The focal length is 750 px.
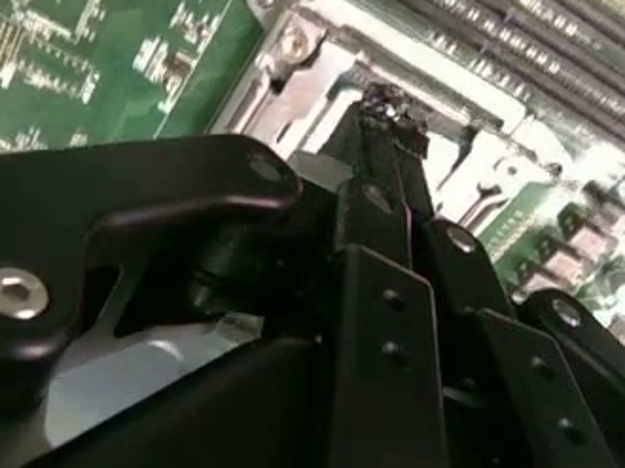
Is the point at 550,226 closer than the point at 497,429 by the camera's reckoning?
No

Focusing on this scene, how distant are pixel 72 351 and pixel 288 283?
0.035m

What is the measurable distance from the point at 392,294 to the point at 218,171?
0.100 ft

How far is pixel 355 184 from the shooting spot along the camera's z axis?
0.126 metres

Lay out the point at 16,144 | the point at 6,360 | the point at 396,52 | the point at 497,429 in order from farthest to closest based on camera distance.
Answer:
the point at 16,144 → the point at 396,52 → the point at 497,429 → the point at 6,360

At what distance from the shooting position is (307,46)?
18.9 cm

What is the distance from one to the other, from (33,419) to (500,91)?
156 mm

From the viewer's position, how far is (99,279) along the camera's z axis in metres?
0.093

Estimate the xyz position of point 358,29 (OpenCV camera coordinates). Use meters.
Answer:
(0.012, -0.053, 0.190)

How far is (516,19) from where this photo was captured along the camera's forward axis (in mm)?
185

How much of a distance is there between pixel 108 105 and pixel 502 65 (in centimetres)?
10.9

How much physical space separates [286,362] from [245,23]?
0.420ft

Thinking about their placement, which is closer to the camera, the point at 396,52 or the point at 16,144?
the point at 396,52

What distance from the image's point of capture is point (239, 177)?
0.107 m

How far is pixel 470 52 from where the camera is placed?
0.191m

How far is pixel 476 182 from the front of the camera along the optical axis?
0.212 meters

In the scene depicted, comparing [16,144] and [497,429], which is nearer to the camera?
[497,429]

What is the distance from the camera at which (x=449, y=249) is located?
12.5 cm

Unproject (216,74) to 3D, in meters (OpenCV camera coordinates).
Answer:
(-0.026, -0.043, 0.202)

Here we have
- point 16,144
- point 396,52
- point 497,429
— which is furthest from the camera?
point 16,144

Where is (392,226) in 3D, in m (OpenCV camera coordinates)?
(0.013, -0.001, 0.122)

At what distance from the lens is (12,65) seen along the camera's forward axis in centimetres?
20.5

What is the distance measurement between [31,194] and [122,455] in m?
0.033
